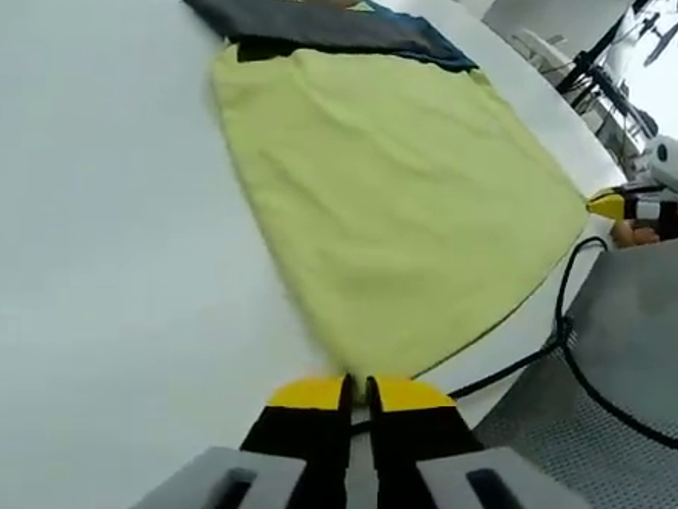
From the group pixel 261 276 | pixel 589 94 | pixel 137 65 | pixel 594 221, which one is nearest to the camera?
pixel 261 276

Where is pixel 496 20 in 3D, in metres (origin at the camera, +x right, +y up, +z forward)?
(2.420, 3.638, 3.631)

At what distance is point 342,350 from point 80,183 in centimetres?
14.8

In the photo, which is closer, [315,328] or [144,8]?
[315,328]

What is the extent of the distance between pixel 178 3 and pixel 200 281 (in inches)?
11.53

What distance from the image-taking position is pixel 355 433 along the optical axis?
0.115 m

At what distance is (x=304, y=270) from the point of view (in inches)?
5.56

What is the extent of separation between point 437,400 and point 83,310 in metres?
0.133

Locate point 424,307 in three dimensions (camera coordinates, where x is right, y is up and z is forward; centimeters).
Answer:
(4.2, -2.6, 15.4)

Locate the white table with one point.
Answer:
[34, 184]

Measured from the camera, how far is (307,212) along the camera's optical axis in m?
0.155

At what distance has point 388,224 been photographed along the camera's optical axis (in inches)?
6.72

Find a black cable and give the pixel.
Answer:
(560, 338)

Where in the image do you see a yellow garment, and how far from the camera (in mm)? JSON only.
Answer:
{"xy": [388, 184], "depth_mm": 185}

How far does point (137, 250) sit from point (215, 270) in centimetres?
3.6

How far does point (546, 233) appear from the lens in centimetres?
23.3

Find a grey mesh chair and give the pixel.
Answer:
(648, 356)

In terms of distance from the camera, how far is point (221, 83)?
0.174 meters

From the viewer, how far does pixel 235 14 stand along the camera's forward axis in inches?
8.26

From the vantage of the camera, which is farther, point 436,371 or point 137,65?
point 137,65

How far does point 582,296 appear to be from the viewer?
22.8cm
